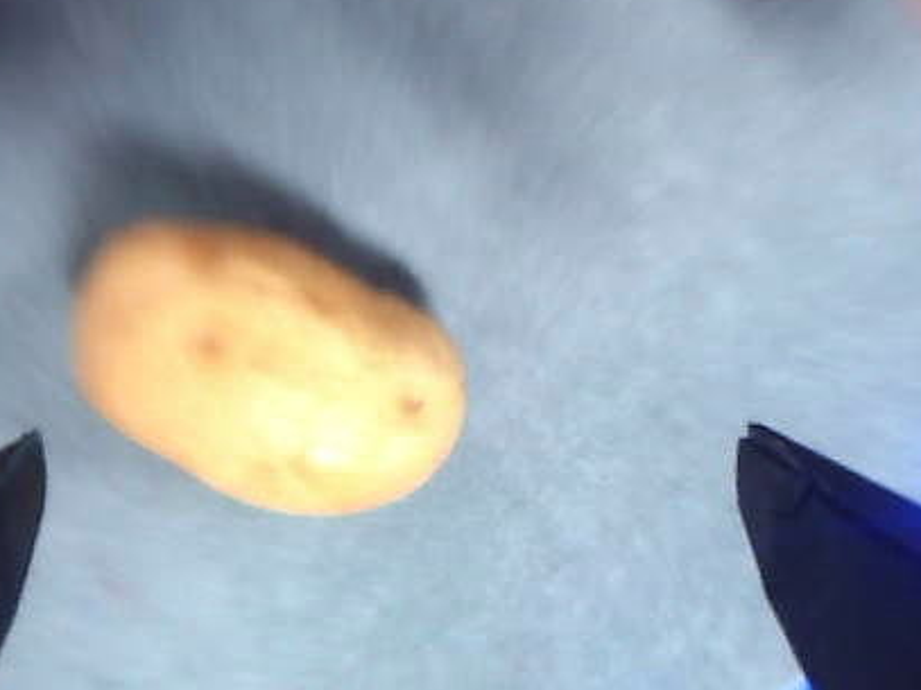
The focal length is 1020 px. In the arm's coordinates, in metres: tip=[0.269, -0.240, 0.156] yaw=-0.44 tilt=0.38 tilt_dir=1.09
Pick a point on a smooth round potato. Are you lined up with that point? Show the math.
Smooth round potato: pixel (268, 369)
Where the gripper would land: (388, 388)
Offset right in the picture ≈ -0.025 m
Offset up in the picture ≈ 0.005 m
Picture right, in the arm's axes = (cos(yaw), sin(yaw)) = (cos(-0.44), sin(-0.44)) = (0.905, -0.426)
Picture up, in the arm's axes = (-sin(yaw), cos(yaw)) = (0.426, 0.905)
Move = offset right * picture right + offset up * picture up = -0.025 * (0.905, -0.426) + 0.005 * (0.426, 0.905) = (-0.020, 0.015) m
New position = tip + move = (0.269, -0.240) + (-0.020, 0.015) = (0.249, -0.225) m
Length of the move = sqrt((-0.020)^2 + 0.015^2) = 0.025 m
Lined up (within 0.02 m)? 0.025 >= 0.02, so no
